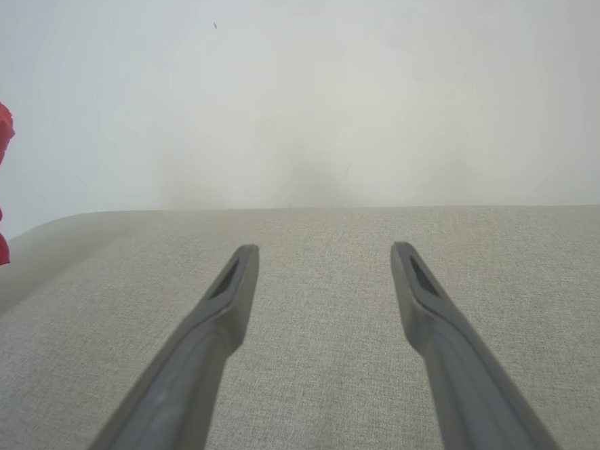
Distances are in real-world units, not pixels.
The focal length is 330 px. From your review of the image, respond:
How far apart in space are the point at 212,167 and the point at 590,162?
0.626 metres

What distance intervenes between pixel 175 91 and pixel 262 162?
0.195 meters

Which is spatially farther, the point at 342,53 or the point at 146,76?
the point at 146,76

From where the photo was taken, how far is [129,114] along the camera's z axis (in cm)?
67.1

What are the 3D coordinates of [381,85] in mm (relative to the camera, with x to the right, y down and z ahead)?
(119, -205, 477)

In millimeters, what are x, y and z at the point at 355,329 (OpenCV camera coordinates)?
(39, 72, 231)

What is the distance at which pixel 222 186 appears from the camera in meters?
0.681

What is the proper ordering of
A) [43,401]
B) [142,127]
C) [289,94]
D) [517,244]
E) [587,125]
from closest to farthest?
[43,401], [517,244], [587,125], [289,94], [142,127]

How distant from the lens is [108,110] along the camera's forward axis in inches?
26.85

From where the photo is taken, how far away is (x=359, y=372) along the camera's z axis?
0.205m

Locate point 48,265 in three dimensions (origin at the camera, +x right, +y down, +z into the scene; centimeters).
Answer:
(-27.4, 4.4, 38.7)

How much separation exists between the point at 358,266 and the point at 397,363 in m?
0.100

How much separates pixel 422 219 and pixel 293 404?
235 millimetres

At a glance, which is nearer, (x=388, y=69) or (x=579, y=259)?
(x=579, y=259)

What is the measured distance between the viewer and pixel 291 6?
1.529 feet

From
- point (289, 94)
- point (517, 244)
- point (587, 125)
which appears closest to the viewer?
point (517, 244)

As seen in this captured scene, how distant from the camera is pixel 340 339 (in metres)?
0.227

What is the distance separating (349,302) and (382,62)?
1.201ft

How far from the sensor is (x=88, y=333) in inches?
10.95

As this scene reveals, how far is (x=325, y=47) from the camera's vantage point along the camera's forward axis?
47.7 centimetres

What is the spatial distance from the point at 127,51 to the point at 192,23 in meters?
0.149

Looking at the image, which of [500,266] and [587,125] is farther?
[587,125]

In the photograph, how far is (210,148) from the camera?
2.111ft
